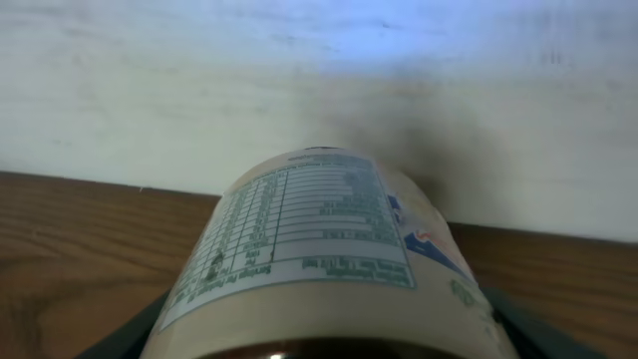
Q1. Is 0.9 in more than the distance from the fingertips to the labelled bottle at [319, 239]? Format: JSON
A1. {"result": false}

